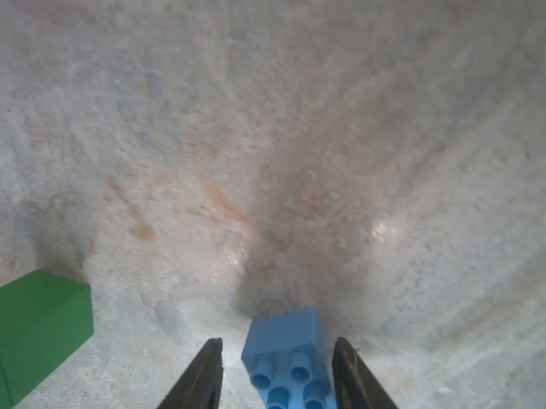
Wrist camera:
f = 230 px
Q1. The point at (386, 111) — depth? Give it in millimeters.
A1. 77

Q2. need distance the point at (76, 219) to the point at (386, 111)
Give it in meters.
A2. 0.138

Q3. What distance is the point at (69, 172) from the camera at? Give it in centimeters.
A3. 10.3

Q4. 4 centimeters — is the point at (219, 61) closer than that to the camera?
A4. no

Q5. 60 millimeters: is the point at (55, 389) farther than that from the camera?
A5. yes

